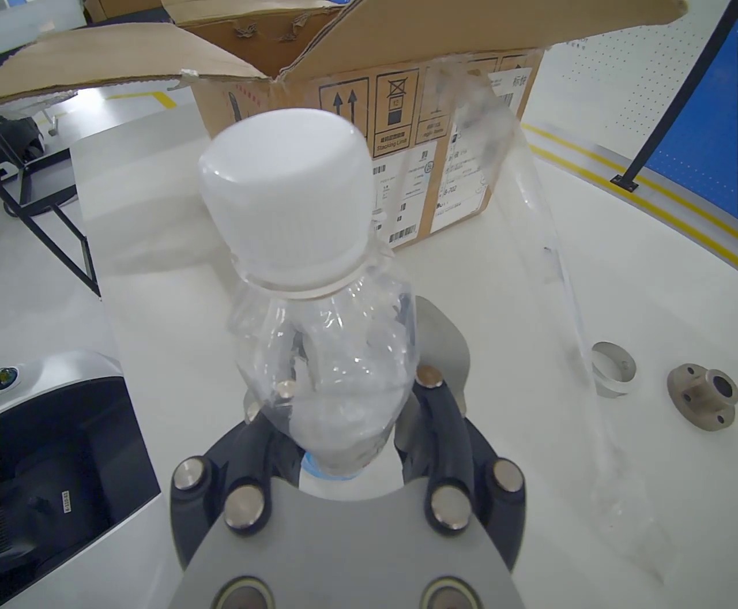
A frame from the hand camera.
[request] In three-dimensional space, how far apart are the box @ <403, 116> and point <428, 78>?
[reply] About 2.5 cm, straight-line.
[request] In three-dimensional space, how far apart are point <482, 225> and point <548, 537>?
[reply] About 28.8 cm, straight-line.
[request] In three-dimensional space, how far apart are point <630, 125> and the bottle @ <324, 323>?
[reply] About 204.4 cm, straight-line.
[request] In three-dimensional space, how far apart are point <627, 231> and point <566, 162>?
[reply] About 172.2 cm, straight-line.
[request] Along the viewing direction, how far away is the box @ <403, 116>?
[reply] Roughly 17.4 cm from the viewpoint.
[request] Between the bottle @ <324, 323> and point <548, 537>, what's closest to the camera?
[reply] That would be the bottle @ <324, 323>.
